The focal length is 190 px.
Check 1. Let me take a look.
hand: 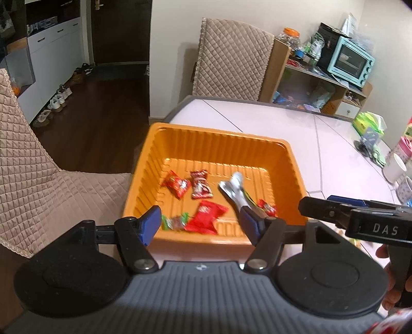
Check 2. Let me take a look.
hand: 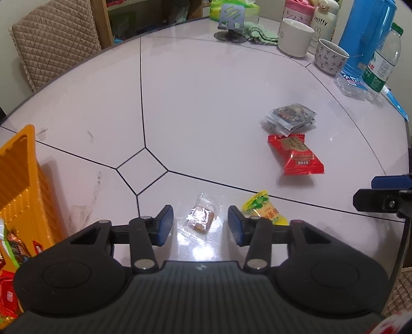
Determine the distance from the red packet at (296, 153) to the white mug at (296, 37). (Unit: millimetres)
342 millimetres
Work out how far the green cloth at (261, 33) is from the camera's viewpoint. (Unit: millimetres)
392 millimetres
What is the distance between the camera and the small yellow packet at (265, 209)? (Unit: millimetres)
177 millimetres
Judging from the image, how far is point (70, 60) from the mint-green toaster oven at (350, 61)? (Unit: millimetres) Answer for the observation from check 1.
3039 millimetres
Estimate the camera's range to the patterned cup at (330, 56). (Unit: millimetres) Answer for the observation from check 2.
316 millimetres
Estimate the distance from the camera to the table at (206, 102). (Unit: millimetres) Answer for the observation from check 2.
275 millimetres
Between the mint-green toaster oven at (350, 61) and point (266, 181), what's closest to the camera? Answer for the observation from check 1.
point (266, 181)
